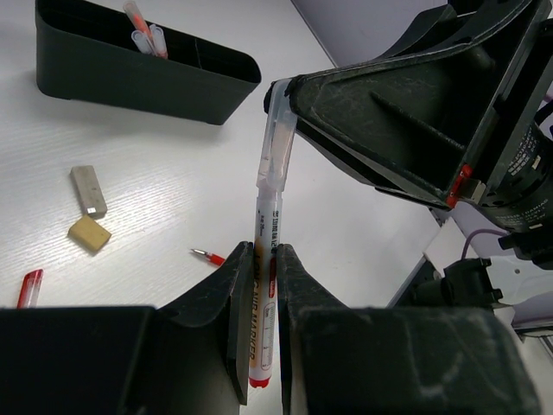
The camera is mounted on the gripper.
I'm about to grab the tan eraser at (87, 233). How wide is it? Answer: 1.3 inches
Which is at less depth: the tan eraser at (87, 233) or the marker at (279, 130)? Answer: The marker
I need the actual distance from the marker at (279, 130) to the tan eraser at (87, 233), not the on-screen one. Answer: 10.9 inches
